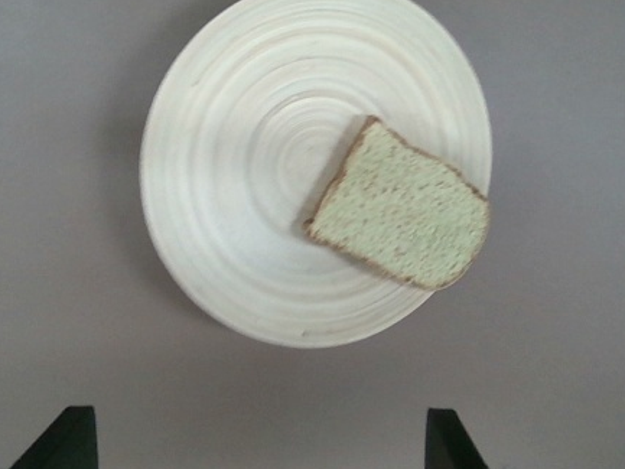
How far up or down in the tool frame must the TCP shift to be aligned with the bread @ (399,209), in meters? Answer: 0.051 up
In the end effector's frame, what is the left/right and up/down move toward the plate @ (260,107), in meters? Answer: 0.019 to the left / 0.136 up
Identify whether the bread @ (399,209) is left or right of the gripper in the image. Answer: right
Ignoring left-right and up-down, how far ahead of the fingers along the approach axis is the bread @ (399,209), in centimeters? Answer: 33.0
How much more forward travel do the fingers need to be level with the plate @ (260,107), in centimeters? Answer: 30.8
